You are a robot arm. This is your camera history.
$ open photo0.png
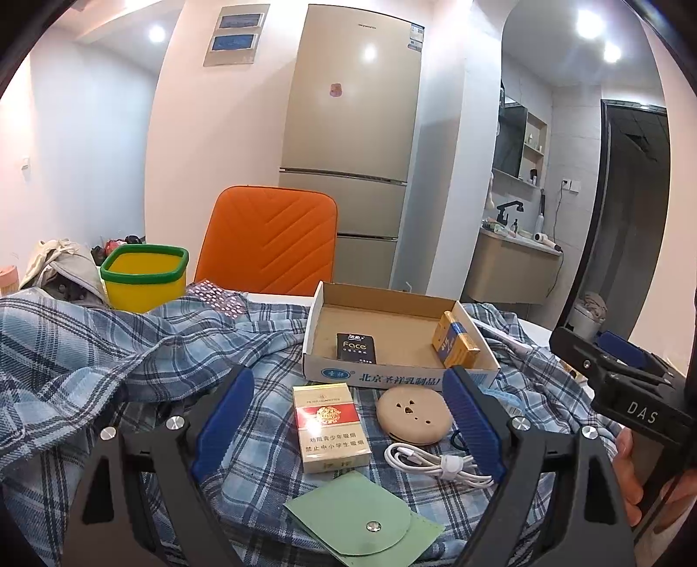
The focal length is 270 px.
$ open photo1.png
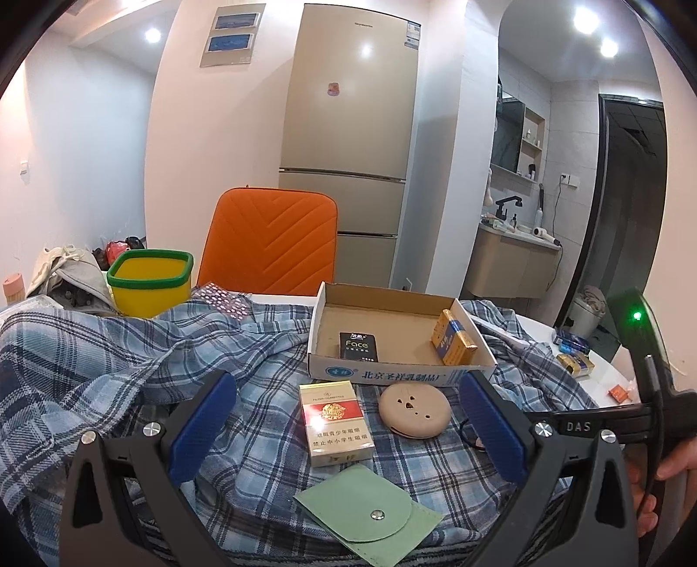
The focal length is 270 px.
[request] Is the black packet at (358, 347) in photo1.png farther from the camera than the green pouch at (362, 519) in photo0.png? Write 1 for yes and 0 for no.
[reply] 1
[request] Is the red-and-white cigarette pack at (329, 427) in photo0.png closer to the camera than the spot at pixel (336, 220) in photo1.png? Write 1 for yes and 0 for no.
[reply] 1
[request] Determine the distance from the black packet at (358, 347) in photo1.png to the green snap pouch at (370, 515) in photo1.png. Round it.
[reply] approximately 8 inches
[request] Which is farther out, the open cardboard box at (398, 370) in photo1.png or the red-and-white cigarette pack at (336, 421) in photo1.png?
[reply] the open cardboard box
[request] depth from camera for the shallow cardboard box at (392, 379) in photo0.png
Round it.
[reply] approximately 11 inches
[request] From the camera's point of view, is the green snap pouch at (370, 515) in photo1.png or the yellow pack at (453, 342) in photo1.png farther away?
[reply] the yellow pack
